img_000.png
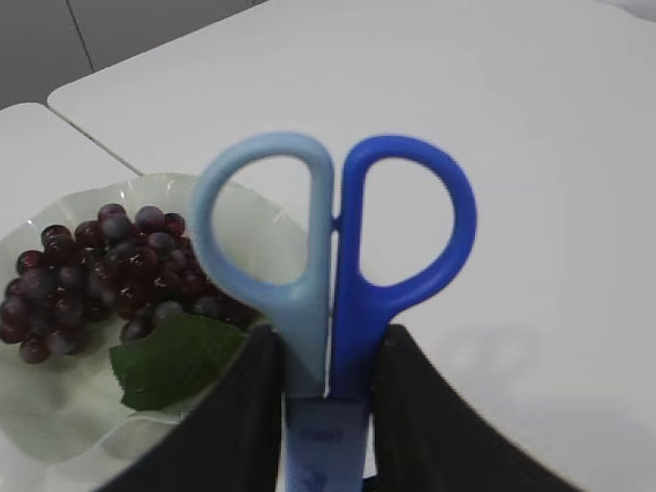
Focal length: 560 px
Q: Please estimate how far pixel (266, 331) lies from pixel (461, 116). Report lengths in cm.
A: Approximately 48.6 cm.
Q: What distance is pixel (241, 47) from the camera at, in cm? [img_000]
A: Looks like 72.3 cm.
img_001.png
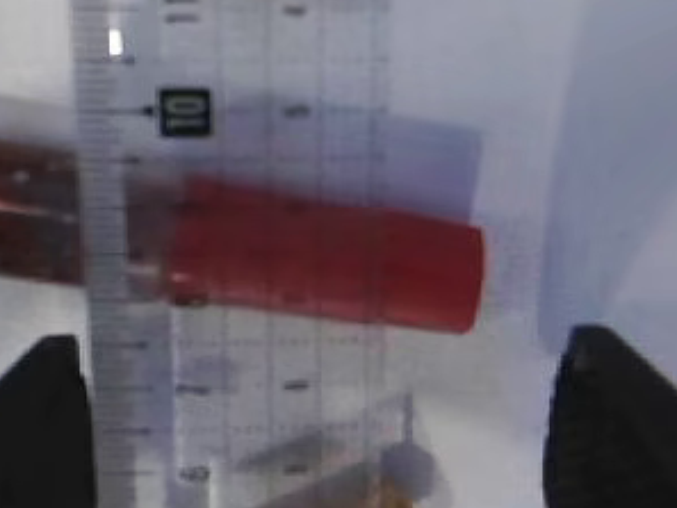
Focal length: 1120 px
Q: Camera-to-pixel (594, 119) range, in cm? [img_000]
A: The depth is 53.3 cm.
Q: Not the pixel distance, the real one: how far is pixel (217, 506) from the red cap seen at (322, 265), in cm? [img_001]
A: Best guess: 3.1 cm.
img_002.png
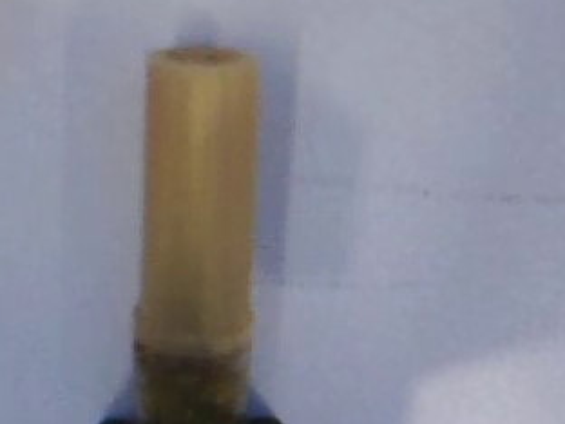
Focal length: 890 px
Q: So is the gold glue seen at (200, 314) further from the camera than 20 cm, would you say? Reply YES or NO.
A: NO.
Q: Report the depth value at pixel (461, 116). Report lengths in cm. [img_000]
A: 55.6 cm.
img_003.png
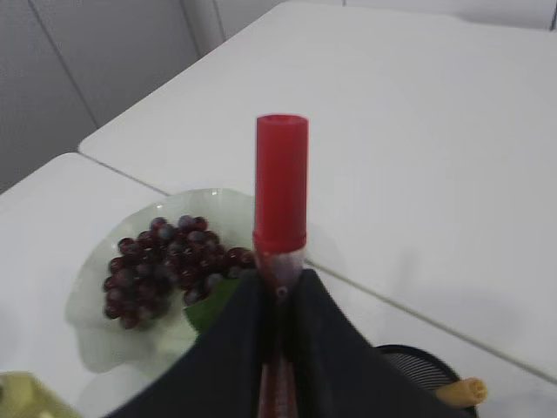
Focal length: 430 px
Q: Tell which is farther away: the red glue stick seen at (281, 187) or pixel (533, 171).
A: Pixel (533, 171) lies farther out.
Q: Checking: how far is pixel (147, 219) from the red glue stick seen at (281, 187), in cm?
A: That's roughly 41.7 cm.
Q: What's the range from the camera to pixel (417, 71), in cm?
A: It's 69.1 cm away.
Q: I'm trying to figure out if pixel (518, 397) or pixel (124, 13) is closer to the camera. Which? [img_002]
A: Pixel (124, 13) is closer to the camera.
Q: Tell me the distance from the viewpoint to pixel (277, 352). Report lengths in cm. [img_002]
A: Around 11.2 cm.
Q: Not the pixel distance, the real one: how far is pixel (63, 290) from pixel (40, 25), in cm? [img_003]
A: Close to 71.3 cm.
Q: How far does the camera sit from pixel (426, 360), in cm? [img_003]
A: I'd say 26.2 cm.
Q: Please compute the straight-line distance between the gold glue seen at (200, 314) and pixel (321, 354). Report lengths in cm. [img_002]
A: Just about 2.1 cm.
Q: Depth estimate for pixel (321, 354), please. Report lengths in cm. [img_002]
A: The camera is 11.3 cm from pixel (321, 354).
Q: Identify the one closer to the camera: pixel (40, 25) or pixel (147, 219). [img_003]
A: Pretty sure it's pixel (147, 219).
